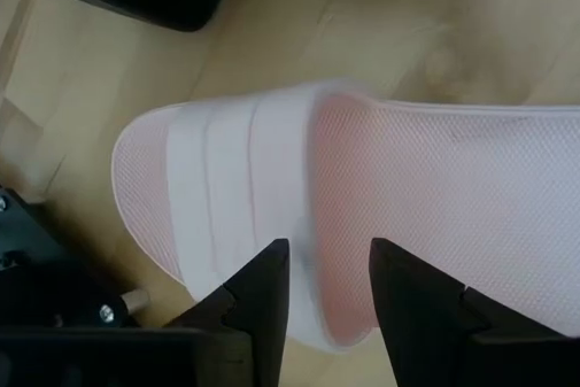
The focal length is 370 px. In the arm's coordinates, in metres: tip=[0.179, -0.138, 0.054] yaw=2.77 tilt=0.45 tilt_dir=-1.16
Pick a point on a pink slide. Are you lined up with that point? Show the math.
Pink slide: pixel (397, 196)
Going straight down, the gripper lands at: (343, 235)
Error right in the image ~ 0.020 m
Error up in the image ~ 0.014 m
Image right, in the arm's axes = (cos(yaw), sin(yaw)) = (cos(2.77), sin(2.77)) = (-0.932, 0.363)
Image up, in the arm's axes = (-sin(yaw), cos(yaw)) = (-0.363, -0.932)
Move = error right * image right + error up * image up = 0.020 * (-0.932, 0.363) + 0.014 * (-0.363, -0.932) = (-0.024, -0.006) m
Target = tip + move = (0.179, -0.138) + (-0.024, -0.006) = (0.155, -0.144) m
Length of the move = sqrt((-0.024)**2 + (-0.006)**2) = 0.025 m
Lined up (within 0.02 m)? 0.025 >= 0.02, so no
